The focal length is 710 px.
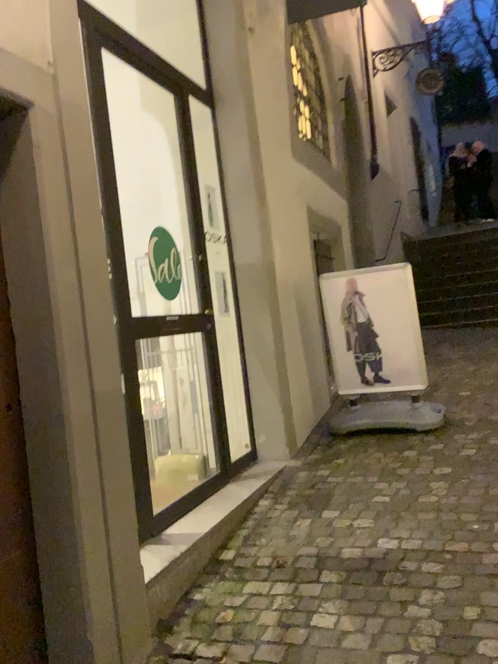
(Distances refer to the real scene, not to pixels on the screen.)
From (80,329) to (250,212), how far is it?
2.47 m

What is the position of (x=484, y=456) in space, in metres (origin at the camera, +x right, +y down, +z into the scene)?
(1.35, 0.71, 4.11)

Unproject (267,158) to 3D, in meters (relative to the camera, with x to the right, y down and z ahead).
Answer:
(0.13, -1.21, 4.92)

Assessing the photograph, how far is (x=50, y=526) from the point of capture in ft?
7.75

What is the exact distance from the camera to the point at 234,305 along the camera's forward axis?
4.56 m

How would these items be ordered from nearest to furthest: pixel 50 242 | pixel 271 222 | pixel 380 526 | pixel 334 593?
pixel 50 242
pixel 334 593
pixel 380 526
pixel 271 222

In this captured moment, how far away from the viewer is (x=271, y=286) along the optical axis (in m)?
4.70

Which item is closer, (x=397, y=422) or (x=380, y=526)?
(x=380, y=526)

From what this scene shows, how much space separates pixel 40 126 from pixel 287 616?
1.96m

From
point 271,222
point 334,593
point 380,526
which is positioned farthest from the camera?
point 271,222

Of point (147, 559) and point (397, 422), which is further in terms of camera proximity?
point (397, 422)

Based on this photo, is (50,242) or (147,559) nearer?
(50,242)

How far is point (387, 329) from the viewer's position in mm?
4926

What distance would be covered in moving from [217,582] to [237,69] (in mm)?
3265

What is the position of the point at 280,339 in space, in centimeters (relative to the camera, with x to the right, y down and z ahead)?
(21, 5, 473)

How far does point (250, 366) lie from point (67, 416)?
89.6 inches

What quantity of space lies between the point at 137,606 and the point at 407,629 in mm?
932

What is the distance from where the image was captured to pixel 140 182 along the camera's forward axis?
4.52m

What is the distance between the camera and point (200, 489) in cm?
405

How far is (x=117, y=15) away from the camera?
380 cm

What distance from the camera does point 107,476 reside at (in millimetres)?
2505

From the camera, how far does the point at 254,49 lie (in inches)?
192

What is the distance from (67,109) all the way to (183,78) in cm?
171
